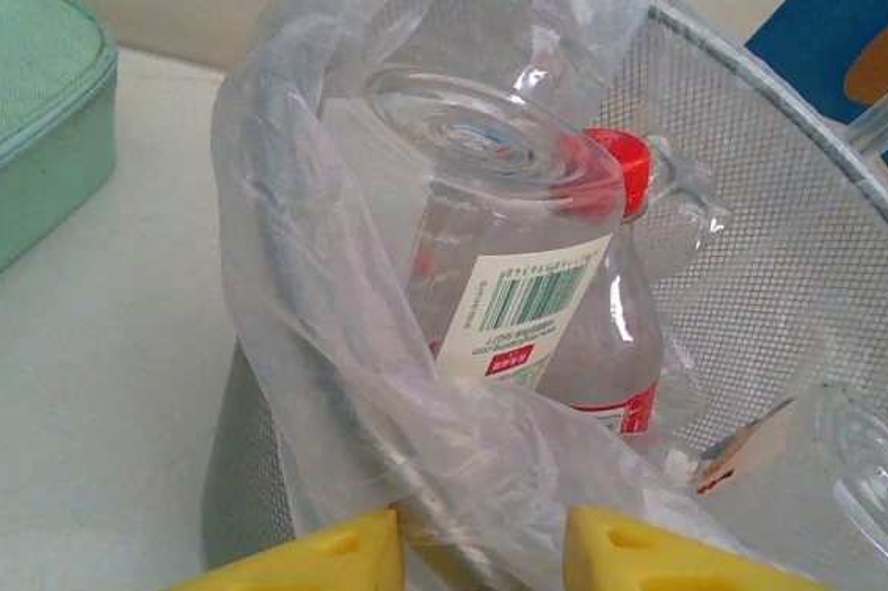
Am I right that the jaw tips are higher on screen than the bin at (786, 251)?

No.

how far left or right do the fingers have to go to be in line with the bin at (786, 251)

Right by 0.126 metres.

